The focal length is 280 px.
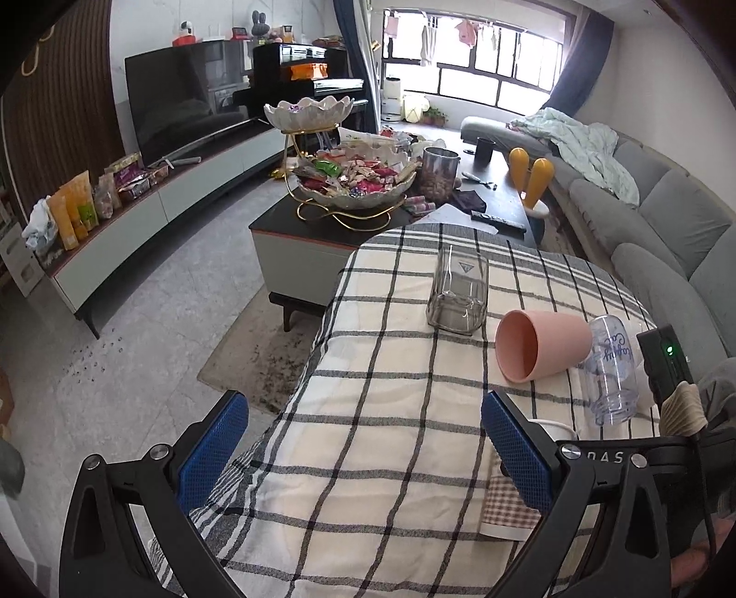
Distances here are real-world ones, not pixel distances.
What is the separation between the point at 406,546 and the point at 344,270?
1.076 feet

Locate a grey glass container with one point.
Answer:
[457,292]

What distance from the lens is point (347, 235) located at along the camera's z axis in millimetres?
595

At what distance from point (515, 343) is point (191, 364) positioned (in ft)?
3.10

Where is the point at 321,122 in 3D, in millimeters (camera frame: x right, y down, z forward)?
(-88, -383, 471)

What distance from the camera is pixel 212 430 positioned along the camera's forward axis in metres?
0.07

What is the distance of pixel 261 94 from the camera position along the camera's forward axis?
5.597 ft

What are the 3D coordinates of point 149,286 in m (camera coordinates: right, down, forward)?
(-1.044, -0.126, 1.069)

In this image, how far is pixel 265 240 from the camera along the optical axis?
63.3 cm

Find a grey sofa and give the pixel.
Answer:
(667, 239)

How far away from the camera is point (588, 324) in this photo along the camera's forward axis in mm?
253

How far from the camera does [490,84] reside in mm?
2898

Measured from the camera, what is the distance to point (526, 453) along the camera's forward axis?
0.07 m

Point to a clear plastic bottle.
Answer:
(614, 372)

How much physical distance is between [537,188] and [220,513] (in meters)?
1.45

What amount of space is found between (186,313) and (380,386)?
101.7cm

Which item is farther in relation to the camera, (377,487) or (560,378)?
(560,378)

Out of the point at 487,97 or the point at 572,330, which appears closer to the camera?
the point at 572,330

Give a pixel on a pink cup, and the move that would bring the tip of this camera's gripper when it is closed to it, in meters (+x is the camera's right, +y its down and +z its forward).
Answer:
[540,349], offset (0.160, -0.001, 0.090)

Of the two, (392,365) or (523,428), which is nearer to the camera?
(523,428)

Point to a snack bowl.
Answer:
(354,184)

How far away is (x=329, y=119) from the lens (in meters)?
0.47
